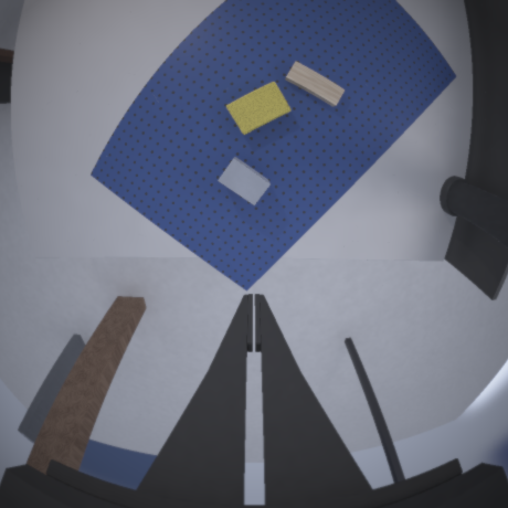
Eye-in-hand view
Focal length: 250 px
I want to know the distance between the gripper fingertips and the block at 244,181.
27.6 centimeters
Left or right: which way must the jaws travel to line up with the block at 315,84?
right
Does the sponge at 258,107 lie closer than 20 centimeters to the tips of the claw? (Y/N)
N
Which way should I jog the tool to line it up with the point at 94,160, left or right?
left
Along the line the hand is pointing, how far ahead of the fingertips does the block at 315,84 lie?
31.5 centimeters
